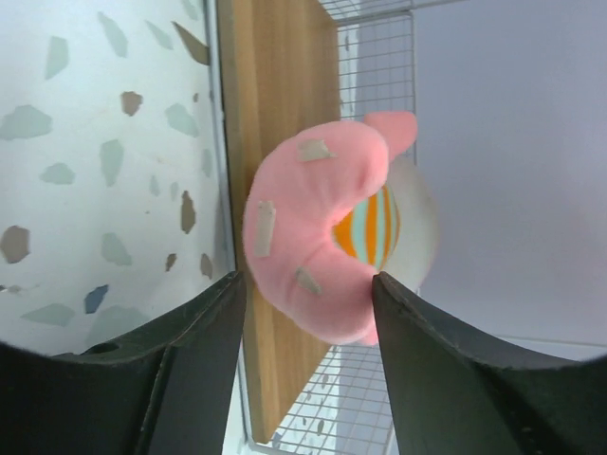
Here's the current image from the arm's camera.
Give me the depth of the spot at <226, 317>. That's 0.115 m.
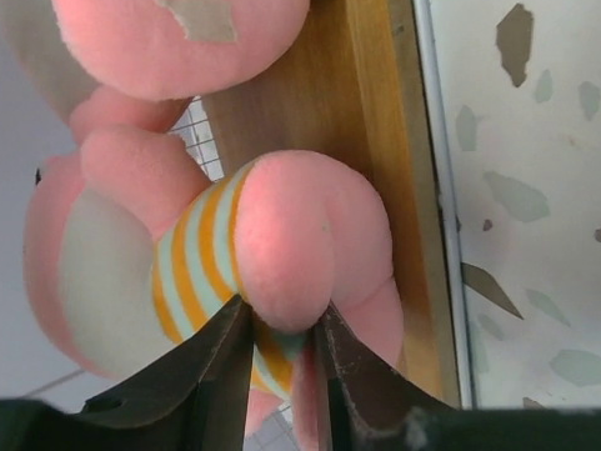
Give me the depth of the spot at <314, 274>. That's 0.122 m.
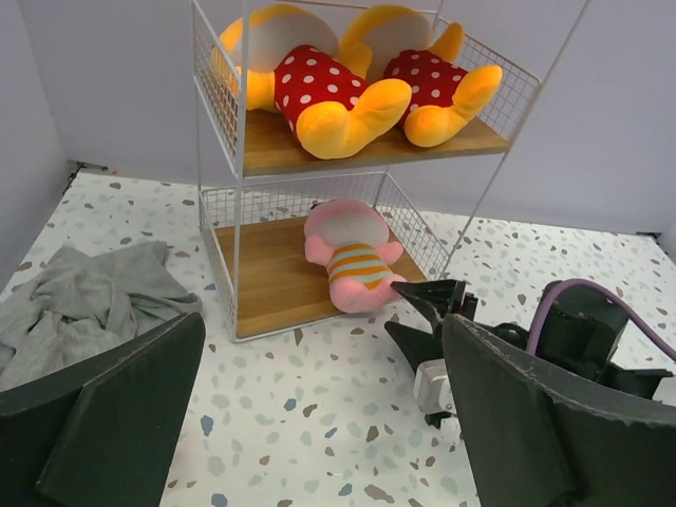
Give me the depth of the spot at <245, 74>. That's 0.275 m.
